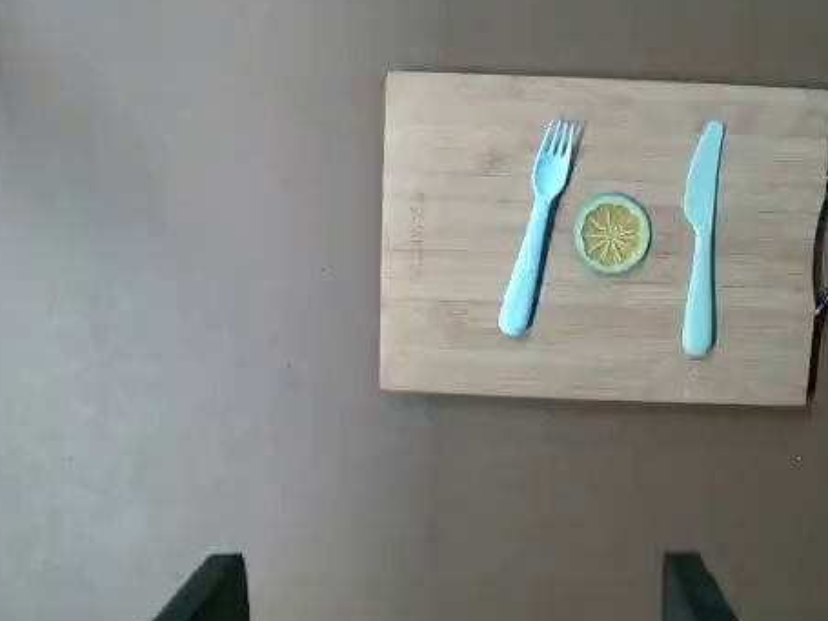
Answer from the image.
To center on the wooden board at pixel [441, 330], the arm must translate left.
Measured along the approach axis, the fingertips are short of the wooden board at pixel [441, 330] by 39 cm.
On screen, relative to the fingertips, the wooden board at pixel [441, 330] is higher.
